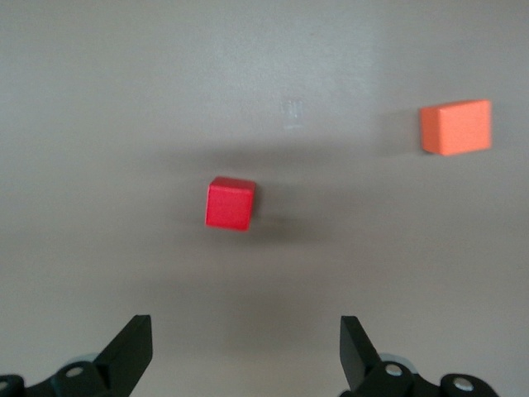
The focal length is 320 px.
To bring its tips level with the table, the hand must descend 0.242 metres.
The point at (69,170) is 0.000 metres above the table.
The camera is 0.382 metres above the table.
